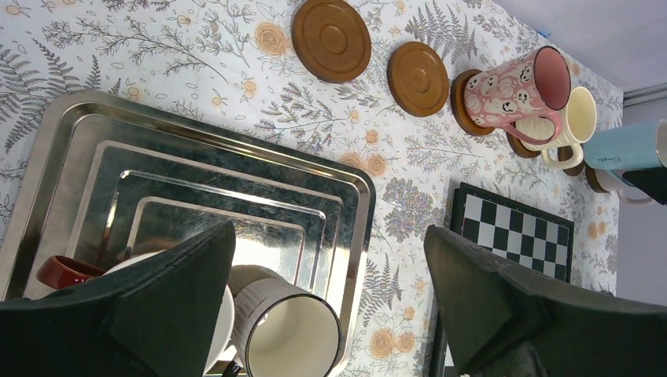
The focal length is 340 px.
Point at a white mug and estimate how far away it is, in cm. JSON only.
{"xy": [577, 115], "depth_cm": 56.0}
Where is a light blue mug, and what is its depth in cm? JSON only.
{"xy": [624, 148], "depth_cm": 58.3}
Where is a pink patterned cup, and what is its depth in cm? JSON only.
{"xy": [520, 90], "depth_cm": 44.7}
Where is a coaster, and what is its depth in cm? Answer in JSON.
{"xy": [329, 31], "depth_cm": 42.7}
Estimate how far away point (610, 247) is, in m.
0.751
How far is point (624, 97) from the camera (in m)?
0.846
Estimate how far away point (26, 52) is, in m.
0.291
